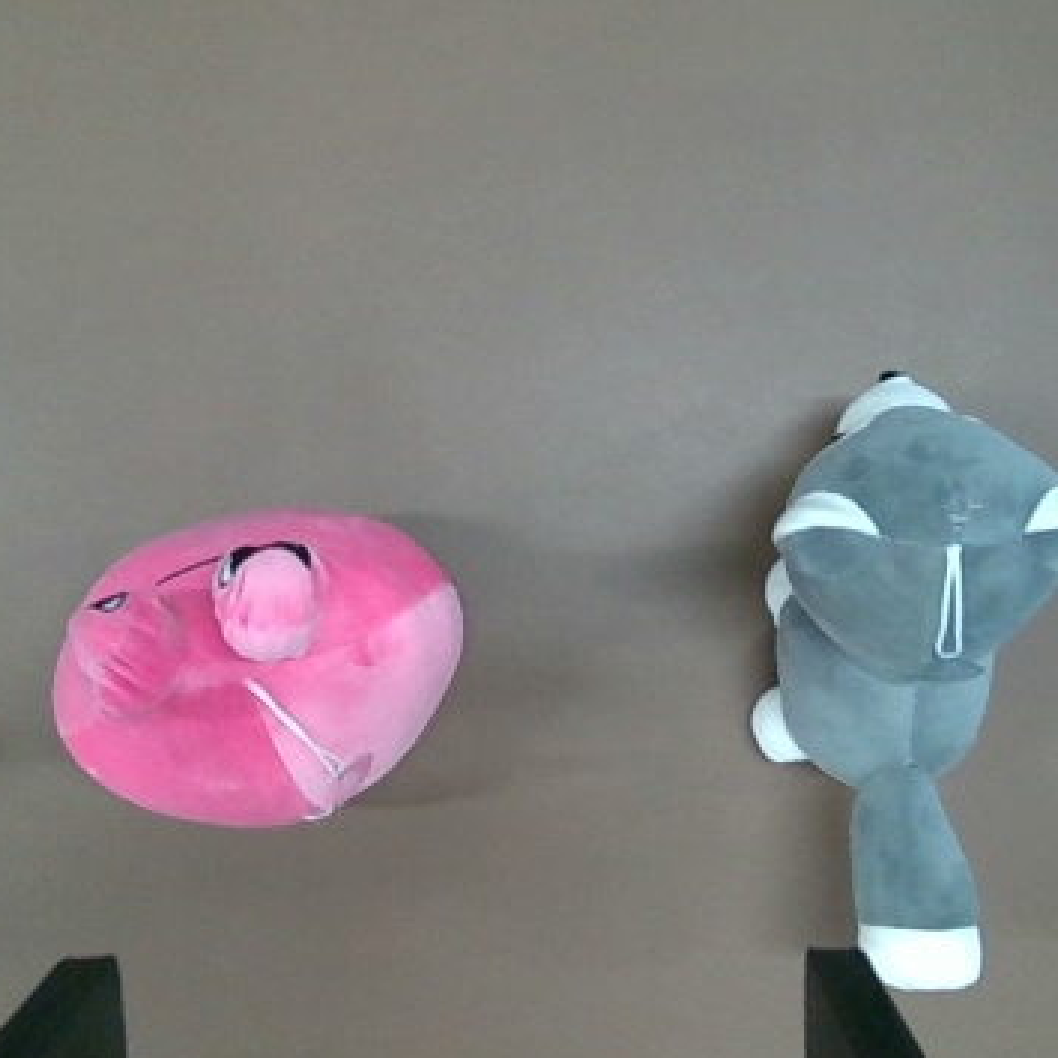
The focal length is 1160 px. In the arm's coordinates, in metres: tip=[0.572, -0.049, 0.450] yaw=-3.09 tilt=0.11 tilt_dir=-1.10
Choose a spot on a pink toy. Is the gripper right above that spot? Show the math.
Pink toy: pixel (252, 667)
Spot straight below the gripper: (552, 650)
Gap right in the picture ~ -0.114 m
Gap up in the picture ~ 0.010 m
Picture right, in the arm's axes = (cos(yaw), sin(yaw)) = (cos(-3.09), sin(-3.09)) = (-0.999, -0.052)
Picture up, in the arm's axes = (-sin(yaw), cos(yaw)) = (0.052, -0.999)
Move = gap right * picture right + gap up * picture up = -0.114 * (-0.999, -0.052) + 0.010 * (0.052, -0.999) = (0.114, -0.004) m
Target = tip + move = (0.572, -0.049) + (0.114, -0.004) = (0.686, -0.053) m
Distance to move = sqrt(0.114**2 + (-0.004)**2) = 0.114 m
Lined up (within 0.02 m)? 0.114 >= 0.02, so no
